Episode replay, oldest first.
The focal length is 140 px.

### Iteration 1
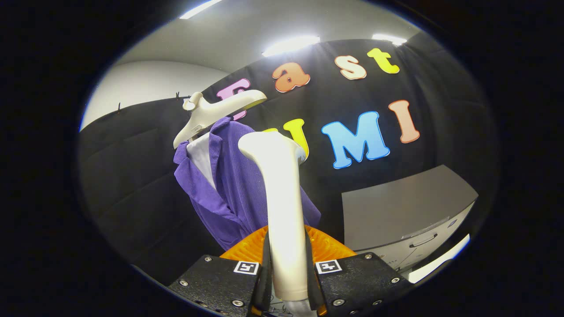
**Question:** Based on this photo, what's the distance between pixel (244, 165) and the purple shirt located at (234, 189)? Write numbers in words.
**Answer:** three inches

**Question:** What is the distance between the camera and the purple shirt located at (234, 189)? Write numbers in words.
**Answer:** thirteen inches

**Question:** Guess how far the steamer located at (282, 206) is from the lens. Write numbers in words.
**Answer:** five inches

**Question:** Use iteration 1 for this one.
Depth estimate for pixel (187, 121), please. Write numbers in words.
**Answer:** thirty-eight inches


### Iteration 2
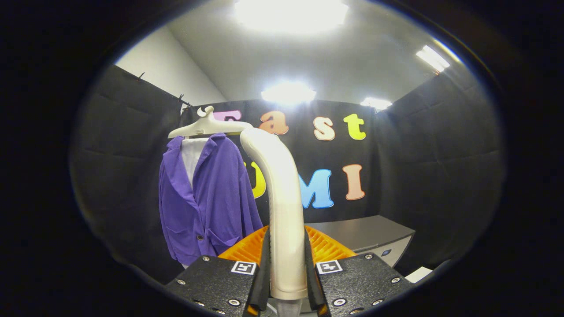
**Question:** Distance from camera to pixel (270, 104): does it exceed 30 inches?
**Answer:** yes

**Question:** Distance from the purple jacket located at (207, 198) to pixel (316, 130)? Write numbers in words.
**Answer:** thirty-eight inches

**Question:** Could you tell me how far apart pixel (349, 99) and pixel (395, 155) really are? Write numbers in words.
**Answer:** one hundred nineteen inches

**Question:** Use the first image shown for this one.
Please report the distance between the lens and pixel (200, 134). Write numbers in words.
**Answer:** fourteen inches

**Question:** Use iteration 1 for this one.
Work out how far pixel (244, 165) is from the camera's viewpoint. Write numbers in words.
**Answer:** twelve inches

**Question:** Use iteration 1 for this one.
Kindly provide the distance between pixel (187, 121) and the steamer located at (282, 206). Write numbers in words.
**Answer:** fifty inches

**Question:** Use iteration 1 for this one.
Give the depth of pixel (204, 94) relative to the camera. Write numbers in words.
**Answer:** thirty-five inches

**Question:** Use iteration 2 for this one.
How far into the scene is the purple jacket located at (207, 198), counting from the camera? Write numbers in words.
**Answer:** fourteen inches

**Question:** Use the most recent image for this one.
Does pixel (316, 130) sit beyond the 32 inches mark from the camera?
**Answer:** yes

